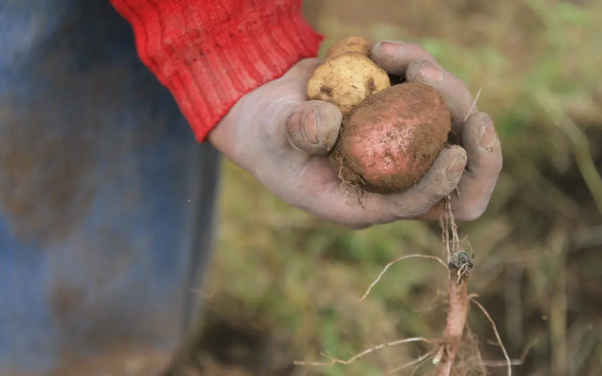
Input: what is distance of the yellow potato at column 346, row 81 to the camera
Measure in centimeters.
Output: 37.4 cm
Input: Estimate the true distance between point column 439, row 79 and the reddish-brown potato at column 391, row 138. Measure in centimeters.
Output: 4.8 cm
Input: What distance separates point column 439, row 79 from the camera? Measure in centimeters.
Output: 37.2 cm
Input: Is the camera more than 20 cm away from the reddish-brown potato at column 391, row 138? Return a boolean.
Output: True
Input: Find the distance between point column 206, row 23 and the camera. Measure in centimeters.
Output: 38.0 cm
